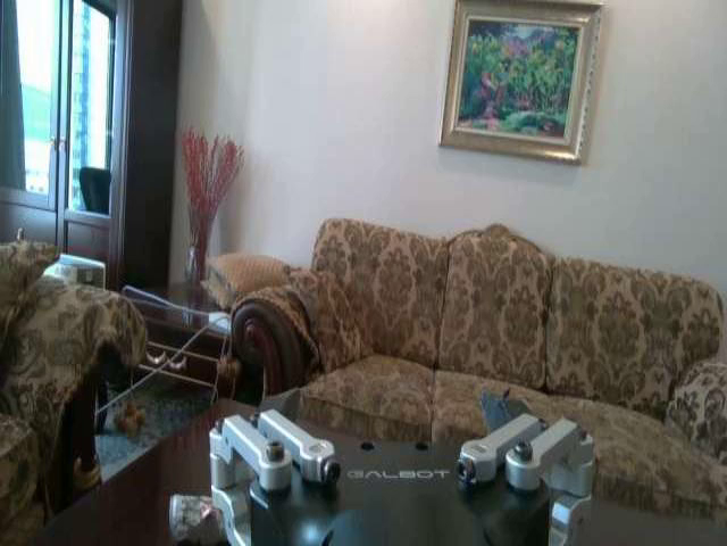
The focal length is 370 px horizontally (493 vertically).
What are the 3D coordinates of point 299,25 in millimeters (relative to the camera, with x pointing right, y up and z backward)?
(-435, 1196, -2344)

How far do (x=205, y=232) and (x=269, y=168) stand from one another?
51.0 centimetres

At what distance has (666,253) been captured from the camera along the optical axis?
2020 millimetres

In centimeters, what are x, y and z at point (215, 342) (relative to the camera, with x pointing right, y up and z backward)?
(-67.2, -21.9, -162.4)

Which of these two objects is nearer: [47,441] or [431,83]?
[47,441]

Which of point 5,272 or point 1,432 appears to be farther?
point 5,272

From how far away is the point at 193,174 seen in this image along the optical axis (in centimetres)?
227.3

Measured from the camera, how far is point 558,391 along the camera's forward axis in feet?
5.858

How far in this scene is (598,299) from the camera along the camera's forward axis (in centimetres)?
179.8

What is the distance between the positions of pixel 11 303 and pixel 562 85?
2490 millimetres

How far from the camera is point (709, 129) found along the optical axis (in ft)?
6.449

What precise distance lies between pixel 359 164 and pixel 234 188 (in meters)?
0.857

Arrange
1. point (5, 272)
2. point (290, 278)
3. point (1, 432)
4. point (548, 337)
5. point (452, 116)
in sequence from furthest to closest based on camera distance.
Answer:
point (452, 116) > point (548, 337) > point (290, 278) > point (5, 272) > point (1, 432)

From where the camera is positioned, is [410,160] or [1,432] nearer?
[1,432]

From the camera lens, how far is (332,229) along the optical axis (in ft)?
6.784

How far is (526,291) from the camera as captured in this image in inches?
74.23

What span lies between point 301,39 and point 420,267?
1.354 metres

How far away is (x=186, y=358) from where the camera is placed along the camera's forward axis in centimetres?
164.8

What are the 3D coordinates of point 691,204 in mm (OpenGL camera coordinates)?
(1753, 293, -1992)

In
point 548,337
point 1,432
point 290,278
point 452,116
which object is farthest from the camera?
point 452,116

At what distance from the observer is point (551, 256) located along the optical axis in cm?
194.5

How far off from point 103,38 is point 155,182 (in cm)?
66.3

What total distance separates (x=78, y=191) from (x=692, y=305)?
3.392 m
